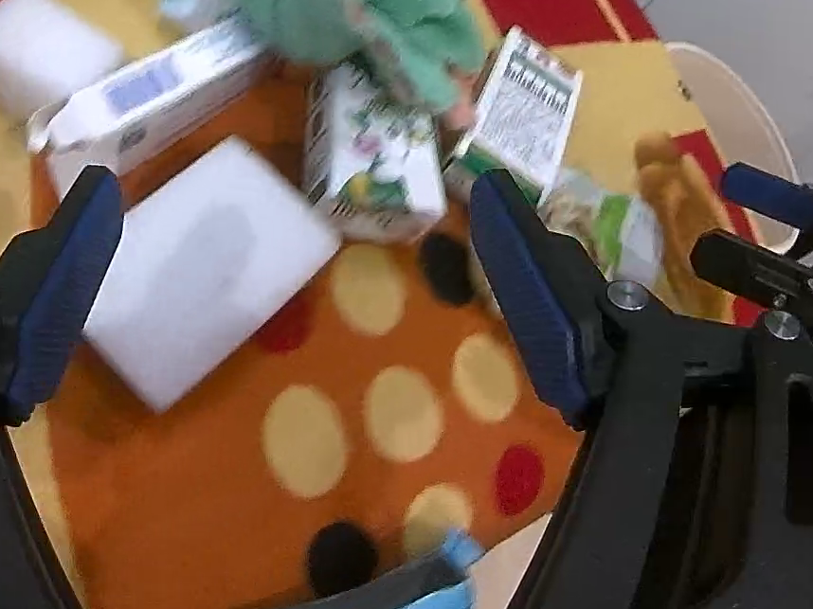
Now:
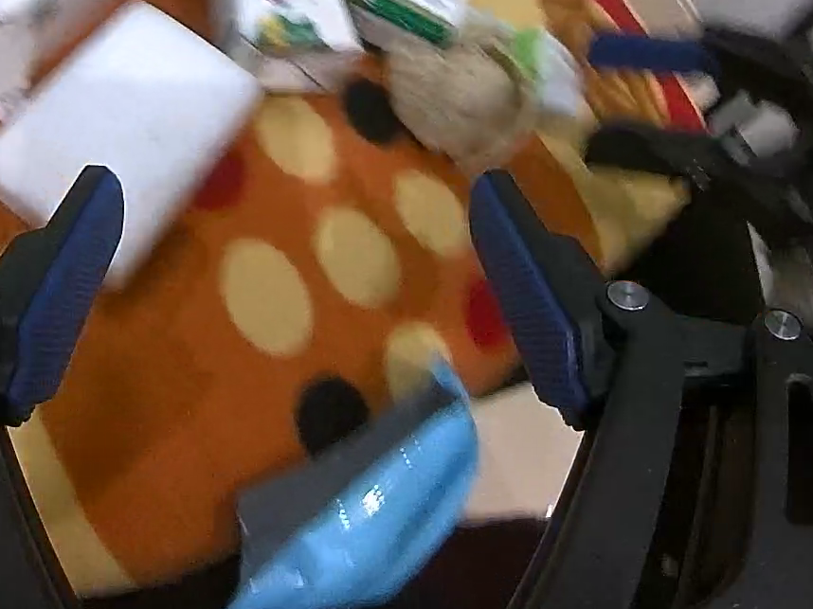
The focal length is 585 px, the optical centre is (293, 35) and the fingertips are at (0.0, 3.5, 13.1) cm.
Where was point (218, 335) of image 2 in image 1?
[249, 470]
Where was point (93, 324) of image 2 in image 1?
[131, 438]
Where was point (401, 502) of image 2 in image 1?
out of view
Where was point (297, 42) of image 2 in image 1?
[384, 201]
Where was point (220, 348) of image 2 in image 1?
[249, 482]
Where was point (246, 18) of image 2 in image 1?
[337, 169]
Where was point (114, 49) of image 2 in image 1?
[198, 185]
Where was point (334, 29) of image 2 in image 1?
[424, 190]
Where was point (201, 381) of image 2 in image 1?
[224, 510]
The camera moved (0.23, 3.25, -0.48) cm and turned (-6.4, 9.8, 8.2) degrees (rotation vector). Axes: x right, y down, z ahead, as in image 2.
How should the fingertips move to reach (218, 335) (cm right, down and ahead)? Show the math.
Same point in image 1: (249, 470)
Lens distortion: too large to triangulate
Depth ≈ 17.3 cm
Right of the camera ≈ -2.5 cm
Down from the camera ≈ 9.9 cm
From the fingertips = (right, down, depth) − fingertips = (-2.5, 9.9, 17.3) − (0.0, 3.5, 13.1) = (-2.5, 6.4, 4.2) cm
If I closed now, would that point be between the fingertips? no
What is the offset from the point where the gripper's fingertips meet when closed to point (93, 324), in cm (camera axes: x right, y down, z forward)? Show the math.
Same point in image 1: (131, 438)
Lens distortion: too large to triangulate
Depth ≈ 16.3 cm
Right of the camera ≈ -6.4 cm
Down from the camera ≈ 9.3 cm
From the fingertips = (right, down, depth) − fingertips = (-6.4, 9.3, 16.3) − (0.0, 3.5, 13.1) = (-6.4, 5.8, 3.2) cm
If I closed now, would that point be between the fingertips? no
